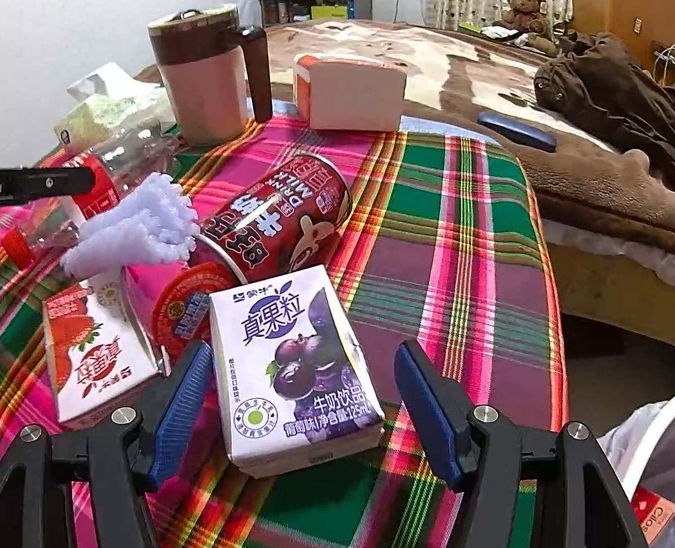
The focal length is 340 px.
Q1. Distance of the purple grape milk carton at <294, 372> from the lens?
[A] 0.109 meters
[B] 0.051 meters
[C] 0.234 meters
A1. A

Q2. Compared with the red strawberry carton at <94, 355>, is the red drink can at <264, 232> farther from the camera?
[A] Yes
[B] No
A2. A

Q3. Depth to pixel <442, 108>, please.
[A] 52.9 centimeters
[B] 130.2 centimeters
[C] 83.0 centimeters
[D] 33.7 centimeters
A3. A

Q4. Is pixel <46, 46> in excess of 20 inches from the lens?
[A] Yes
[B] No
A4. A

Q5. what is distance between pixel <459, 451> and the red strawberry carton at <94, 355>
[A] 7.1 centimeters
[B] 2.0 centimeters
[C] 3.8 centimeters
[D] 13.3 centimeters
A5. D

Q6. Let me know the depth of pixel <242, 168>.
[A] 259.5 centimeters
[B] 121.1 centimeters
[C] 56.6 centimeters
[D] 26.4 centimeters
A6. D

